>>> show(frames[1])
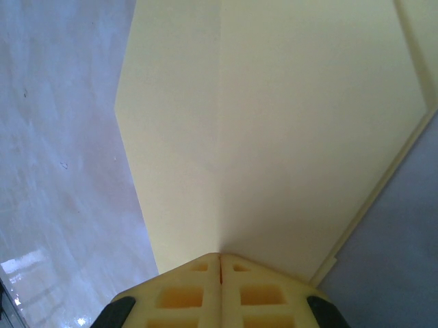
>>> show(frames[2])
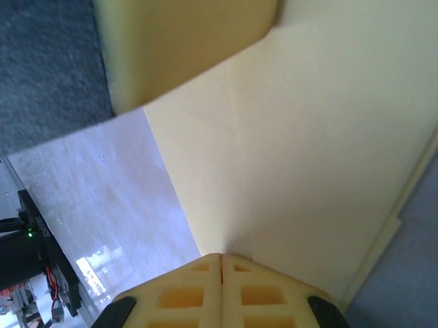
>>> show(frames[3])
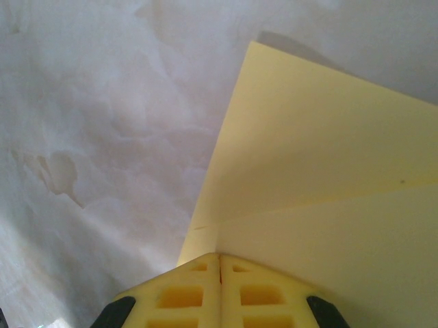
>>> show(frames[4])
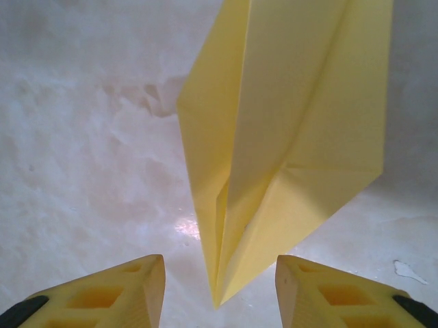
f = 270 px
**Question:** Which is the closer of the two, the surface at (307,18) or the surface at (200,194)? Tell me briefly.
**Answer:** The surface at (307,18), by the look of it.

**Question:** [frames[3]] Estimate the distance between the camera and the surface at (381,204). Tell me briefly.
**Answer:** 0.06 m from the camera.

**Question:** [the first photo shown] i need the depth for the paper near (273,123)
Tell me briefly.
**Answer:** Somewhere near 0.08 m.

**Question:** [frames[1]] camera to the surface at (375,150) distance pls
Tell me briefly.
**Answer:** Somewhere near 0.06 m.

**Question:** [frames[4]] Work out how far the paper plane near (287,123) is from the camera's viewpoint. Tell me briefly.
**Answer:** Estimated at 0.11 m.

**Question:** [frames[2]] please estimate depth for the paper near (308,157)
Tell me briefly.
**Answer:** 0.06 m or so.

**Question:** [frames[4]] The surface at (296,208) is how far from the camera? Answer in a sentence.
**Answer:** It's 0.12 m away.

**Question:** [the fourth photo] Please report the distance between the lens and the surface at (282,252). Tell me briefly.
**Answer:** Somewhere near 0.13 m.

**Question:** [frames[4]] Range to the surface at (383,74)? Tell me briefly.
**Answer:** 0.11 m, roughly.

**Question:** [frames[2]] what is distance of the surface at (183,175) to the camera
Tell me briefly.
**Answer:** Maybe 0.10 m.

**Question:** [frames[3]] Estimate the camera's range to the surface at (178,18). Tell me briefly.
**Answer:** Somewhere near 0.08 m.

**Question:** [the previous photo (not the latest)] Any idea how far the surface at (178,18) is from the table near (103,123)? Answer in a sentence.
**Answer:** That's roughly 0.05 m.

